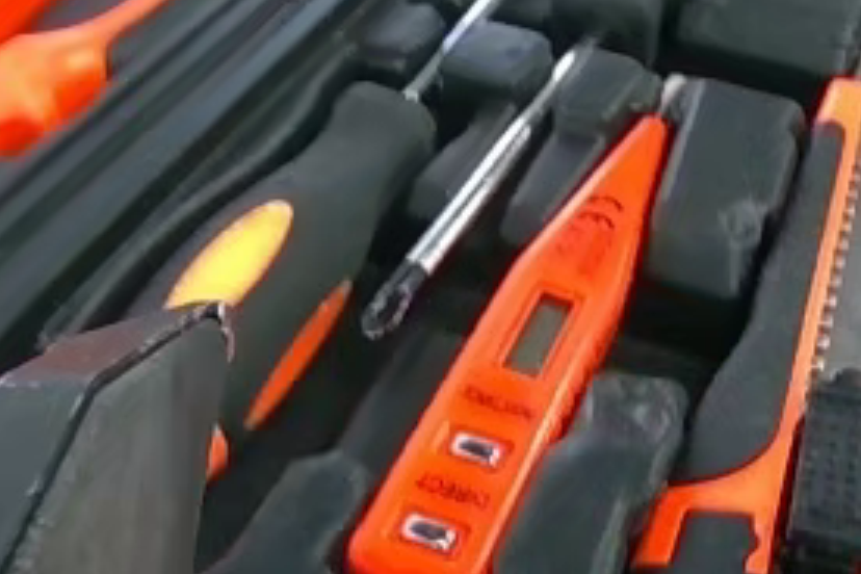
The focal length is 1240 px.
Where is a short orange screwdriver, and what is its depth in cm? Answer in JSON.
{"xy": [497, 407], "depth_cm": 16.6}
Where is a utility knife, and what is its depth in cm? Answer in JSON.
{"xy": [856, 375], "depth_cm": 17.4}
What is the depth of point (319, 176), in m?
0.194
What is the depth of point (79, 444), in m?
0.073
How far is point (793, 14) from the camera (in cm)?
24.8
